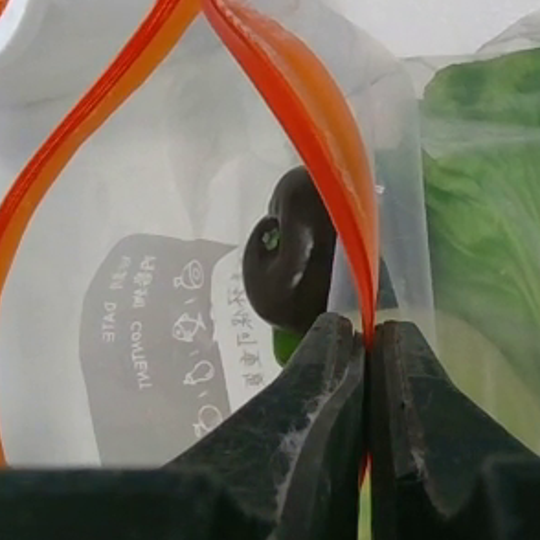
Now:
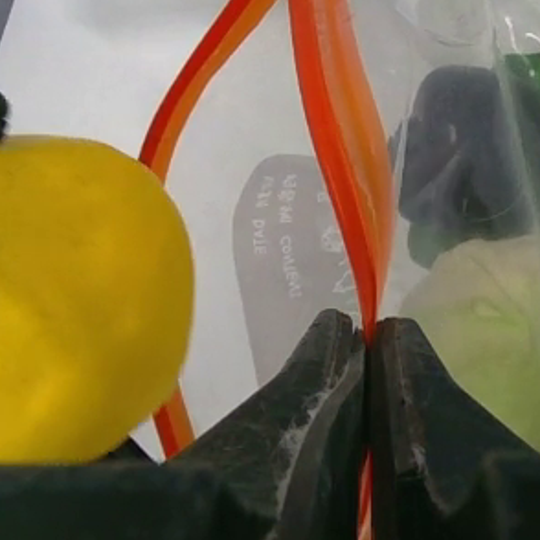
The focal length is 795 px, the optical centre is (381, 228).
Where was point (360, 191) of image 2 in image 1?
moved
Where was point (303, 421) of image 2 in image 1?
on the gripper
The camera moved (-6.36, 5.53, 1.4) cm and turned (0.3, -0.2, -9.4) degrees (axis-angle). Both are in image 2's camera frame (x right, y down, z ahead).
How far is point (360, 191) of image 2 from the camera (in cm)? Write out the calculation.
Same point in image 1: it moved, so can't triangulate
Depth by eye ~ 13.9 cm
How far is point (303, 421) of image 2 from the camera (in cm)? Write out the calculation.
Same point in image 1: it moves with the camera, so can't triangulate
Depth by eye ~ 9.1 cm
